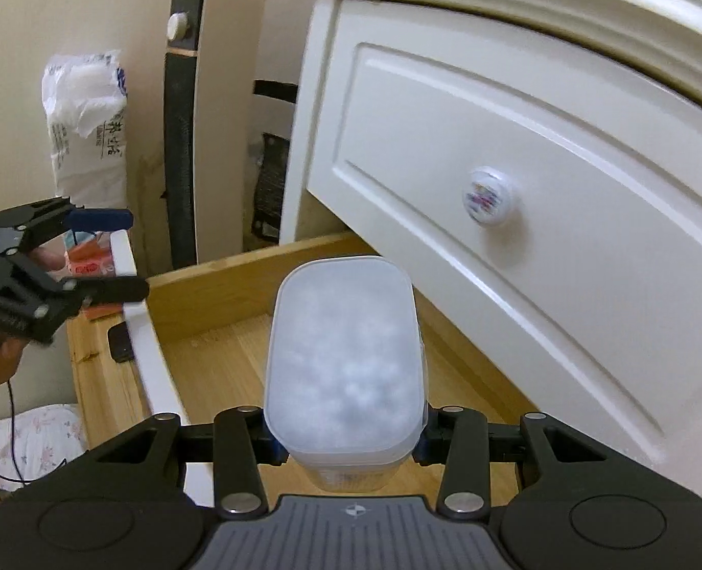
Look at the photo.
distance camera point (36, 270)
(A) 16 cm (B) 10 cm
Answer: A
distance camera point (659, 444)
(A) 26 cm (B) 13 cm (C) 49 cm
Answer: B
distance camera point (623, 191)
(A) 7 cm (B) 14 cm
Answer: B
